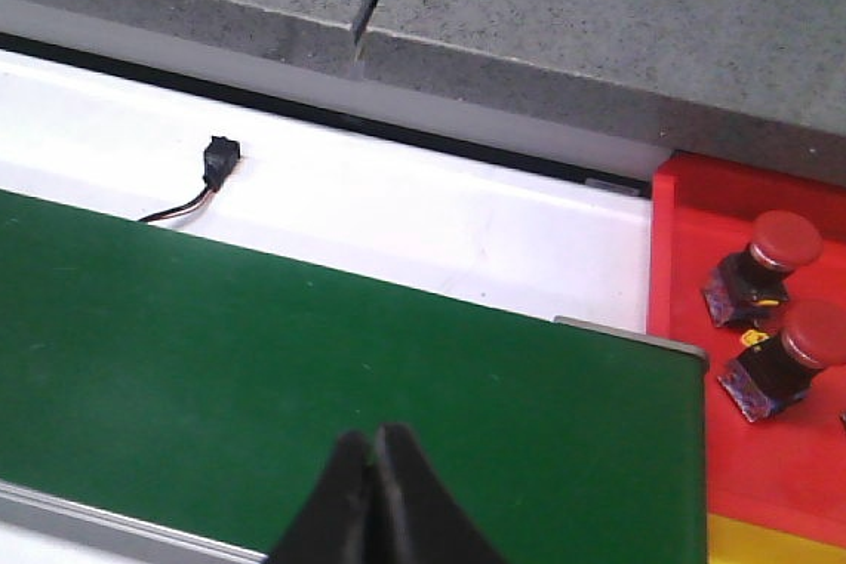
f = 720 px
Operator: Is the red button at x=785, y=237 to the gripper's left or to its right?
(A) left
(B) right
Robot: (B)
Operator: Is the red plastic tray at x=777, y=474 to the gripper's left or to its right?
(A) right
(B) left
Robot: (A)
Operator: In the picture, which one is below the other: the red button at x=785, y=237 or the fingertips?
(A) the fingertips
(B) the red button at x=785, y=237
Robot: (A)
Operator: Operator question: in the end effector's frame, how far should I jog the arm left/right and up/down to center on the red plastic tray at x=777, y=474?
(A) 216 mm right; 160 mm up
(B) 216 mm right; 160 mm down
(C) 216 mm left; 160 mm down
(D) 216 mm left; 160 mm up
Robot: (B)
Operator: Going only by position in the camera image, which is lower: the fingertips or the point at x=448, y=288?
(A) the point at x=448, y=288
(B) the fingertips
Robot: (B)
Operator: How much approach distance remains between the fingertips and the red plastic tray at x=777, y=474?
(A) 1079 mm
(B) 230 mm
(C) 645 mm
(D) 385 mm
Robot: (B)
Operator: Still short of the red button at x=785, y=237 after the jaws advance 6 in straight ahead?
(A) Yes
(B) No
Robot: (A)
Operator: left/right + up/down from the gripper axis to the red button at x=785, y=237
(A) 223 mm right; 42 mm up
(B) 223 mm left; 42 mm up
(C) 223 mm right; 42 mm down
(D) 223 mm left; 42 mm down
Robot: (C)
